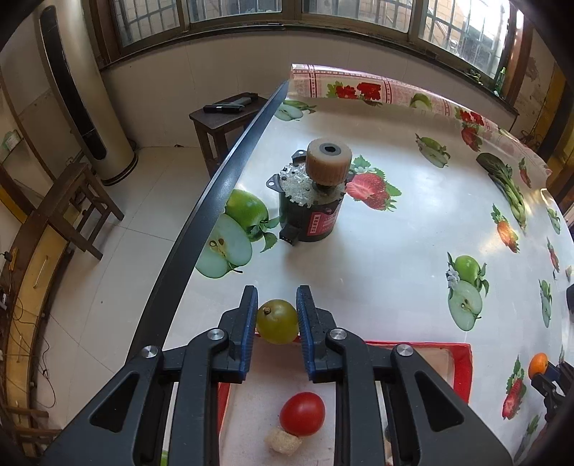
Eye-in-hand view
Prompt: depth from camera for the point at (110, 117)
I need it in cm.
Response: Depth: 108.1 cm.

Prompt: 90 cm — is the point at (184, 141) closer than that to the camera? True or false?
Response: False

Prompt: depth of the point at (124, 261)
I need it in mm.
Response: 1031 mm from the camera.

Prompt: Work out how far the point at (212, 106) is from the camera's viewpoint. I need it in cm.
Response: Roughly 89.9 cm.

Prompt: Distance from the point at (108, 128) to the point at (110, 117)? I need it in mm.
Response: Close to 83 mm.

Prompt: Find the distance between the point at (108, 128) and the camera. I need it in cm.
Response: I'd say 110.2 cm.

